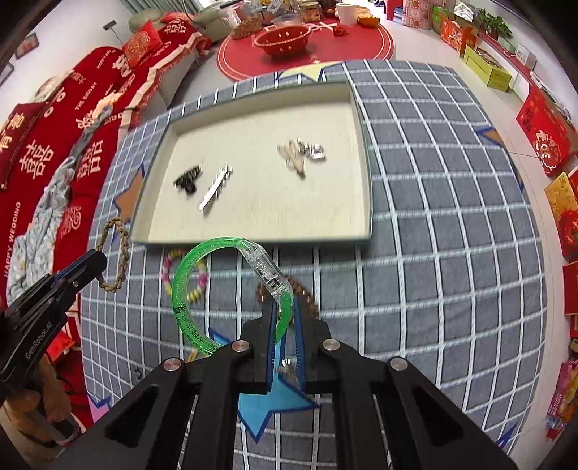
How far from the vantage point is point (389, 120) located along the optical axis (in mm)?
220

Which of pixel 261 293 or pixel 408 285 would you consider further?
pixel 261 293

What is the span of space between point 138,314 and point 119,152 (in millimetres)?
404

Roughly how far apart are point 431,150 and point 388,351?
0.220 meters

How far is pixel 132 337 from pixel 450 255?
40.3 cm

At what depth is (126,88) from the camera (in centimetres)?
89.0

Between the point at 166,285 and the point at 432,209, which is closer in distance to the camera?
the point at 432,209

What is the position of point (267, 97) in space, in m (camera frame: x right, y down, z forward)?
(-0.021, -0.203, 0.253)

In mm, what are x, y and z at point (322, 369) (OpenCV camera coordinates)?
(13, 41, 66)

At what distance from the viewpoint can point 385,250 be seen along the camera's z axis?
0.188 m

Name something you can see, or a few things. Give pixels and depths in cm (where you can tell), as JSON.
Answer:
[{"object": "green plastic bangle", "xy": [188, 286]}, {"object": "silver hair clip", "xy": [215, 190], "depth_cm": 25.1}]

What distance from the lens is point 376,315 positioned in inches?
6.94

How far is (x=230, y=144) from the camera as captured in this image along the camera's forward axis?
271 mm

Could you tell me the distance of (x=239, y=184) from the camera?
9.73 inches

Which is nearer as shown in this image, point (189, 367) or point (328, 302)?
point (189, 367)

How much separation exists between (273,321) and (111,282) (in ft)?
1.126

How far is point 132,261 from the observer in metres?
0.279

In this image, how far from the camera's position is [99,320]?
0.281 meters
